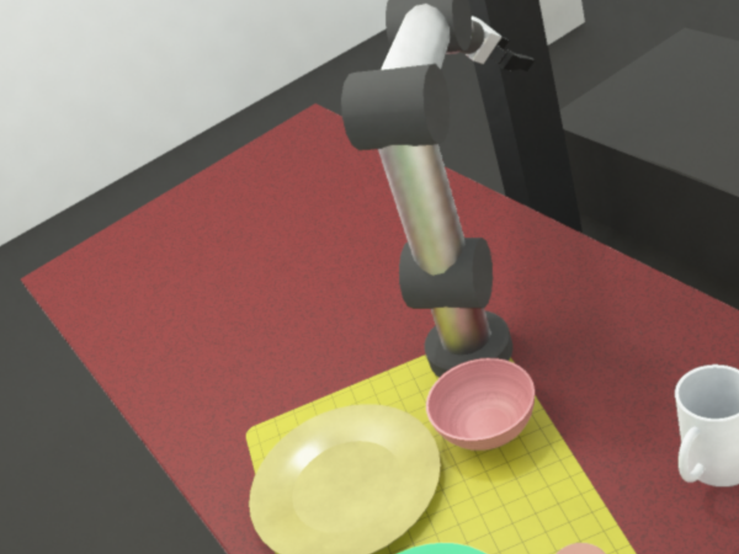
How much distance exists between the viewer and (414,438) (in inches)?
51.09

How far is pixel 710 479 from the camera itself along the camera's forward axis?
1.13 m

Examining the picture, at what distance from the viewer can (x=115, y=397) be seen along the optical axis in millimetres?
1563

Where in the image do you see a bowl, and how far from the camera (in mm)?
(482, 403), 1323 mm

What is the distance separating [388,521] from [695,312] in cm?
51.4

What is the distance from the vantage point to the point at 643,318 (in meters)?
1.37

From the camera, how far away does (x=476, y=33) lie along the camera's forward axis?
1505 mm

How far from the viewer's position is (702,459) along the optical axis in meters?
1.11

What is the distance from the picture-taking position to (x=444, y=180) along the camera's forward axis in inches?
47.57

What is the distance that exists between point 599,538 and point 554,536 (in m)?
0.05

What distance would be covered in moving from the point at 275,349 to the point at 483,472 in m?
0.44

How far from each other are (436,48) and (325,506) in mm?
611

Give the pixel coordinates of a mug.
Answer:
(717, 440)

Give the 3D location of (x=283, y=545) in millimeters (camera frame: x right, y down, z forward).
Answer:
(-106, 334, 1218)

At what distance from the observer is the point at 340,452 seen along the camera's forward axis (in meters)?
1.33

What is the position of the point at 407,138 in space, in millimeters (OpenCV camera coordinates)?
(43, -160, 1134)
